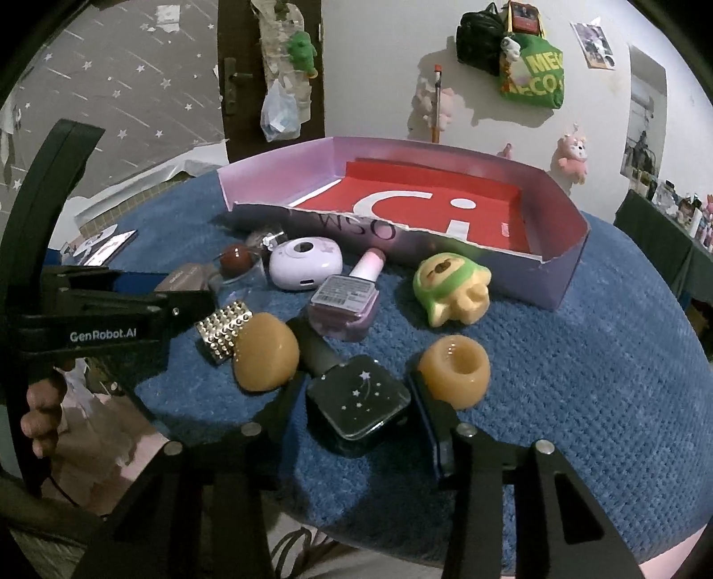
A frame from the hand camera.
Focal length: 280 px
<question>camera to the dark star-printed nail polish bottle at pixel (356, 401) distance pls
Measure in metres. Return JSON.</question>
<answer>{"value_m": 0.101}</answer>
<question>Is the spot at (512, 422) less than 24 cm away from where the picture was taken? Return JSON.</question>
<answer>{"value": true}</answer>
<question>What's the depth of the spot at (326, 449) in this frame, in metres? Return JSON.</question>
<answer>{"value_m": 0.105}</answer>
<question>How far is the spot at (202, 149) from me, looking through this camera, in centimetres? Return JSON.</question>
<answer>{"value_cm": 69.3}</answer>
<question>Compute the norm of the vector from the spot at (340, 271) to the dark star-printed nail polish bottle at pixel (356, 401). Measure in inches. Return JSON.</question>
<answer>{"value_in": 4.0}</answer>
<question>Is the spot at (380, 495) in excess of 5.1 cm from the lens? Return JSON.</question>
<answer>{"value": true}</answer>
